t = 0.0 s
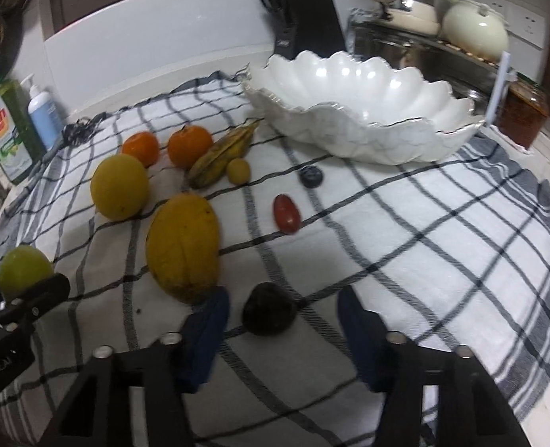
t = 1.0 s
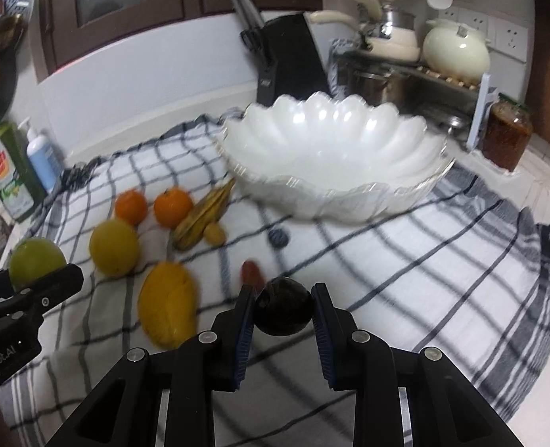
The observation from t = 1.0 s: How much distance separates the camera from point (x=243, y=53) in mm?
About 479 millimeters.
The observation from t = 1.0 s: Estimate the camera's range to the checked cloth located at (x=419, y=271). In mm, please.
Around 194 millimeters.
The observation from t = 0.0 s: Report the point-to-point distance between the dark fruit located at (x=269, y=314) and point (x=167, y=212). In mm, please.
It comes to 90 millimeters.
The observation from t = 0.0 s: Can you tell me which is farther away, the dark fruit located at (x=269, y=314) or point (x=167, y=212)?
It would be point (x=167, y=212).
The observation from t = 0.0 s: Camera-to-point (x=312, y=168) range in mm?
Around 199 millimeters.
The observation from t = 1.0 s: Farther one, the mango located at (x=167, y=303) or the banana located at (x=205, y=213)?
The more distant is the banana.
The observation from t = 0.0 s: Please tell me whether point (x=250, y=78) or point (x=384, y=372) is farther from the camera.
Point (x=250, y=78) is further.
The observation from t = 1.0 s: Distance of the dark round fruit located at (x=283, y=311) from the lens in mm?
Its depth is about 105 millimeters.
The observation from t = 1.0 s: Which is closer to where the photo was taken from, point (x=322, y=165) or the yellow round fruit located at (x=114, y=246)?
The yellow round fruit located at (x=114, y=246) is closer.
